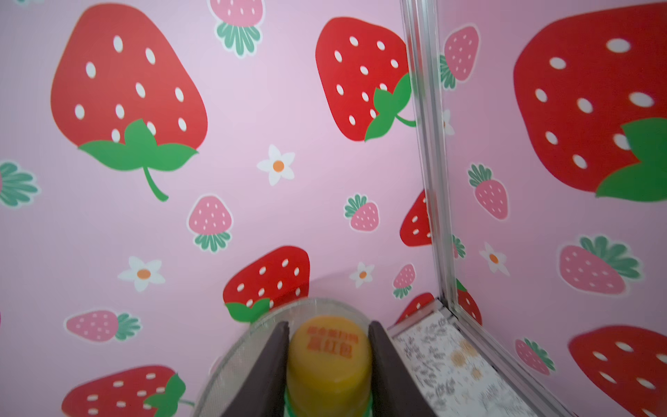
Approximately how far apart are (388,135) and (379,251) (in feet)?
0.781

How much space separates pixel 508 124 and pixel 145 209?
547 millimetres

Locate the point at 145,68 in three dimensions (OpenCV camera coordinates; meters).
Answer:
(-0.239, -0.166, 0.303)

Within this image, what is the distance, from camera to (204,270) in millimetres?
418

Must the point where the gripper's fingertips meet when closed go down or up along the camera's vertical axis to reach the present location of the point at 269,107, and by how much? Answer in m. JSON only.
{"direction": "up", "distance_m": 0.192}

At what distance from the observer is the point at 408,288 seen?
606 millimetres

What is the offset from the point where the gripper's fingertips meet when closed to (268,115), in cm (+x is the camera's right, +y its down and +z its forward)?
(-9.6, -18.2, 27.1)

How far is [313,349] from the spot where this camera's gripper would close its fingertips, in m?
0.019

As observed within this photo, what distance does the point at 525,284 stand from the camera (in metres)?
0.401

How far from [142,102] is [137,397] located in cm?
51.9

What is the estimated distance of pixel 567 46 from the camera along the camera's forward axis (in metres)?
0.244

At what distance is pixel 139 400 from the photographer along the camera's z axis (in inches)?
18.24

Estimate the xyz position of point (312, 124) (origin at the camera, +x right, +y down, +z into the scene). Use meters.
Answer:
(-0.028, -0.126, 0.391)

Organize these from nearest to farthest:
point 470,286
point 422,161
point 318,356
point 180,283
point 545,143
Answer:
point 318,356
point 545,143
point 180,283
point 422,161
point 470,286

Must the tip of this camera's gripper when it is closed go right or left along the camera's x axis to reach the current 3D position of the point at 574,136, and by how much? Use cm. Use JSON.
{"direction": "right", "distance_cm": 27.9}

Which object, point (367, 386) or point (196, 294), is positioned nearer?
point (367, 386)

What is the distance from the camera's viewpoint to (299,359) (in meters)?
0.076

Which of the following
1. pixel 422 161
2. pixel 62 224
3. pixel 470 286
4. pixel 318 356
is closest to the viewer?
pixel 318 356

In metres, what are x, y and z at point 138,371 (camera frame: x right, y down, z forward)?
(-0.363, 0.296, 0.443)

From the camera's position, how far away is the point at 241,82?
341 millimetres

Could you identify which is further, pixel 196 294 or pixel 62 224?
pixel 196 294

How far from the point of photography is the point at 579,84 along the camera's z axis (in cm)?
24.7

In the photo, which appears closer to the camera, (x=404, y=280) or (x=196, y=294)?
(x=196, y=294)

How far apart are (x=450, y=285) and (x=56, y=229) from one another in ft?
2.549

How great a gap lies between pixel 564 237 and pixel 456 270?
0.289m

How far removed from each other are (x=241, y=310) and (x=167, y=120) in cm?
34.4

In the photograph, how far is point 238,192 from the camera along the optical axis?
0.392 metres
